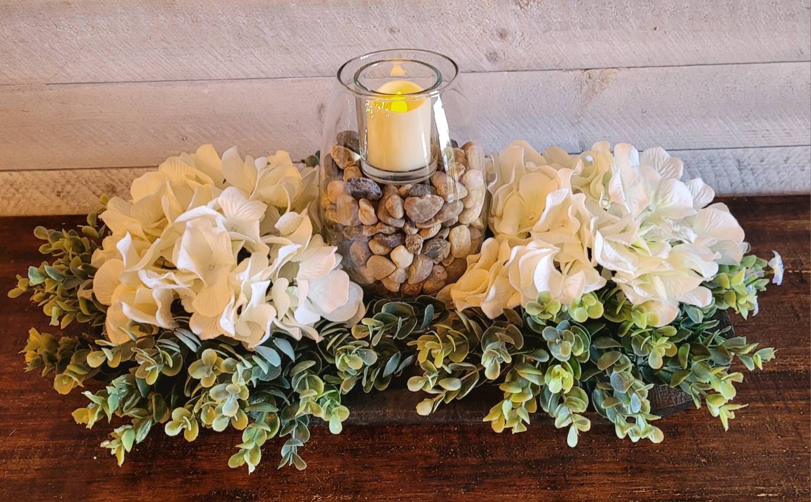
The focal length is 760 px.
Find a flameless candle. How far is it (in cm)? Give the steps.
Pixel: (398, 128)
Edges: (397, 171), (400, 80)
Size in pixels = √((400 − 397)² + (171 − 80)²) = 91 px
Real size ≈ 6.6 cm
Distance = focal length × real size / size in pixels = 760 × 6.6 / 91 = 55.1 cm
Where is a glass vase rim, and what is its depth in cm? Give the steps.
Pixel: (385, 97)
Edges: (335, 75), (458, 74)
Size in pixels = √((458 − 335)² + (75 − 74)²) = 123 px
Real size ≈ 8.9 cm
Distance = focal length × real size / size in pixels = 760 × 8.9 / 123 = 55.0 cm
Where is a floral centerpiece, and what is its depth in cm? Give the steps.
Pixel: (310, 335)
Edges: (15, 295), (776, 278)
Size in pixels = √((776 − 15)² + (295 − 278)²) = 761 px
Real size ≈ 56.3 cm
Distance = focal length × real size / size in pixels = 760 × 56.3 / 761 = 56.2 cm
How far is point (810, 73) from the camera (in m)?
0.743
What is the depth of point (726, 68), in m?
0.733
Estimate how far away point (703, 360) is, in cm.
54.9
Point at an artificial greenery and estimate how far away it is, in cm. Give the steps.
Pixel: (384, 351)
Edges: (26, 362), (770, 356)
Size in pixels = √((770 − 26)² + (362 − 356)²) = 744 px
Real size ≈ 54.0 cm
Distance = focal length × real size / size in pixels = 760 × 54.0 / 744 = 55.2 cm
